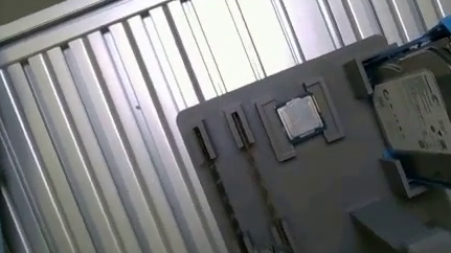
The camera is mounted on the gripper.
gripper aperture needed for the small square silver processor chip? Tell me briefly. -> Close to 33 mm.
From where this photo was taken, how far away is the small square silver processor chip? Tell me briefly. -> I'd say 365 mm.
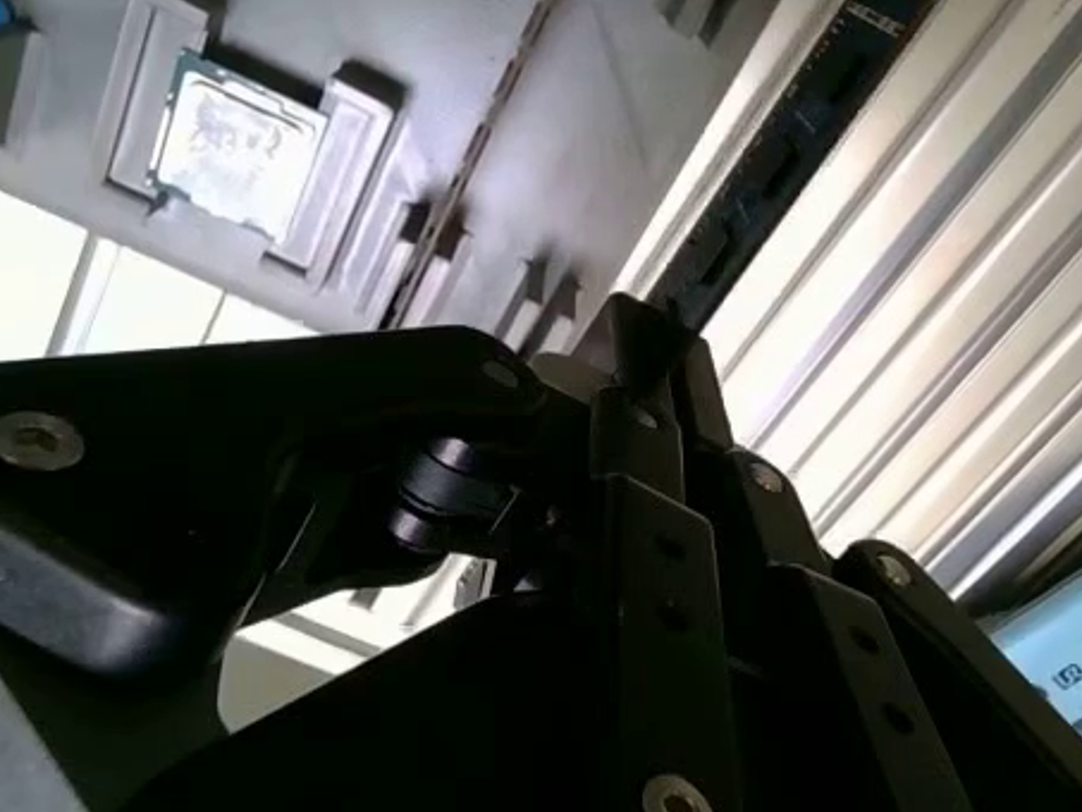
gripper aperture needed for the square silver processor at x=235, y=156? Tell me briefly. -> Close to 36 mm.
From where this photo was taken, how far away is the square silver processor at x=235, y=156? Tell me briefly. -> I'd say 237 mm.
